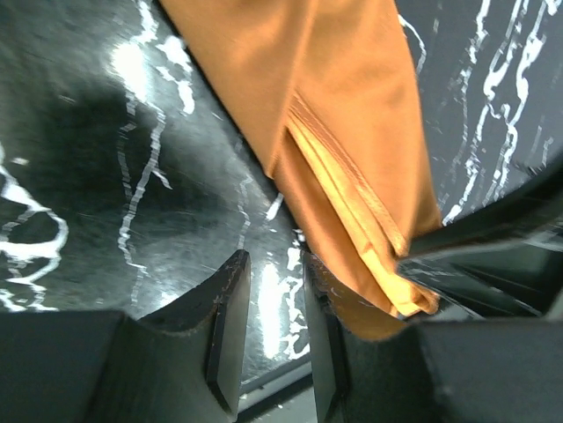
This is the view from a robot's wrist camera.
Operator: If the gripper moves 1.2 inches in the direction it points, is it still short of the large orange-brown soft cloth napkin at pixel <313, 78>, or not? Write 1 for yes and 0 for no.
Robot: 1
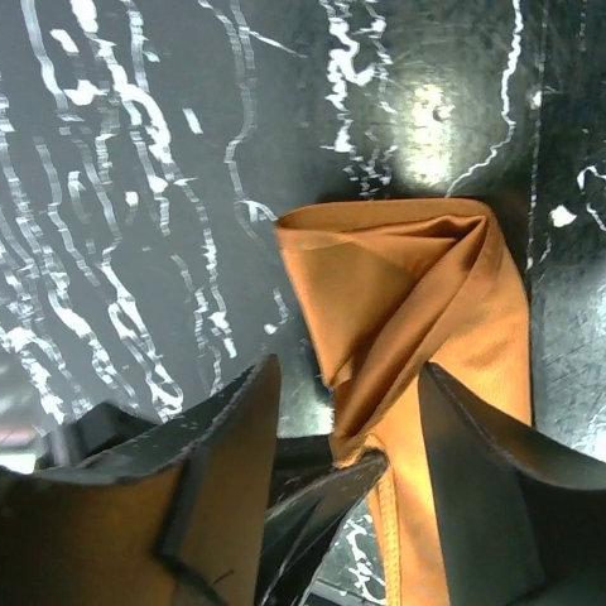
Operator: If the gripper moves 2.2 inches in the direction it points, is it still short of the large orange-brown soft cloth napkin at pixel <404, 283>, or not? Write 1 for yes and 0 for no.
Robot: 0
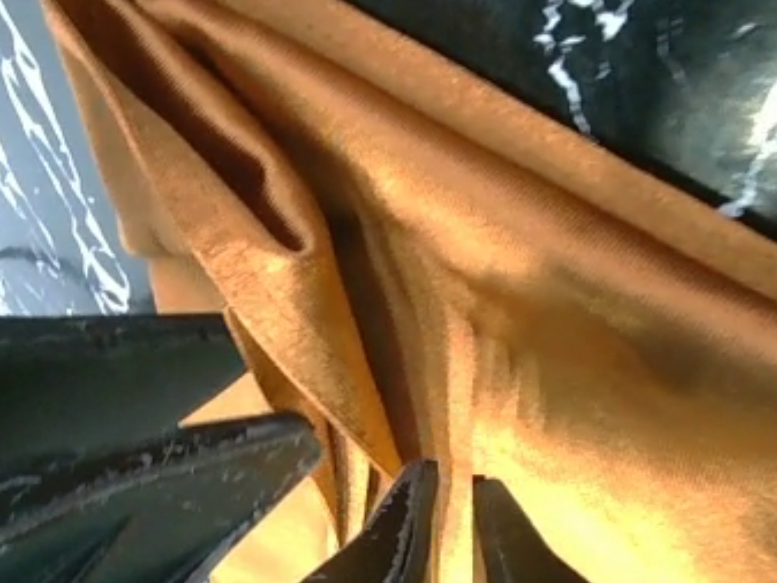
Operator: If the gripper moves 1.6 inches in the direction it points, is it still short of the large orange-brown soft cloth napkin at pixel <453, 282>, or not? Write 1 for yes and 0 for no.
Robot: 0
